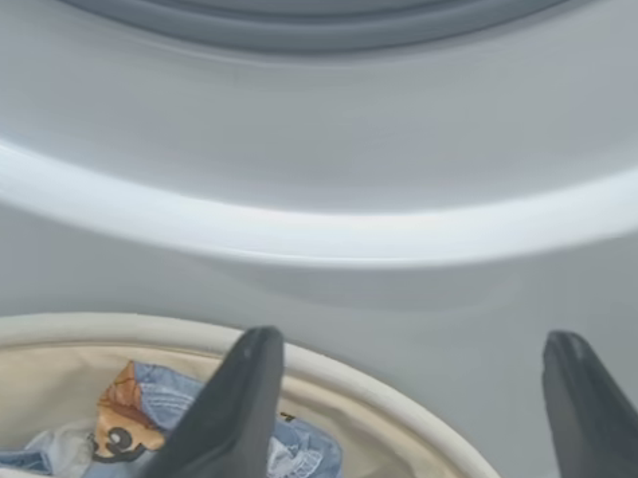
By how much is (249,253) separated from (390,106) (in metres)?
0.087

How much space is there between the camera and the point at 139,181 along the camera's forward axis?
0.271 meters

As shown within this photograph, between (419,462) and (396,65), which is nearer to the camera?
(396,65)

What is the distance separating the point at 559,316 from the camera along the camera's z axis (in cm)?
26.0

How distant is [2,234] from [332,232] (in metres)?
0.134

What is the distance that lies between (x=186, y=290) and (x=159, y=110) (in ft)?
0.278

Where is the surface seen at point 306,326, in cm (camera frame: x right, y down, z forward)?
(-0.5, 4.0, 30.1)

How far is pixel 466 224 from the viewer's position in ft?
0.796

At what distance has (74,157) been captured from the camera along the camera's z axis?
267 mm

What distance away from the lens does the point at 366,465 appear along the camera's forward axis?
324 mm

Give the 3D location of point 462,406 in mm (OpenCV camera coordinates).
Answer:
(77, 91, 346)

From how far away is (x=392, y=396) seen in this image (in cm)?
30.0

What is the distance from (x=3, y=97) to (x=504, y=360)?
0.750 ft

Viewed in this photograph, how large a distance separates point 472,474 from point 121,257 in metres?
0.177

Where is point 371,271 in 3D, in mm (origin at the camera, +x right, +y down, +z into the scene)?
(20, 13, 260)

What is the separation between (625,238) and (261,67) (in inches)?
5.31

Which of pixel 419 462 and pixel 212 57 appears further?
pixel 419 462

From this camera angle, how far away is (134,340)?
285 mm

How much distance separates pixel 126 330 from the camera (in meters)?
0.284

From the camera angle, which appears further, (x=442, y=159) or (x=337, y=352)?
(x=337, y=352)

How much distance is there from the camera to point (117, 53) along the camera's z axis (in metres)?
0.226
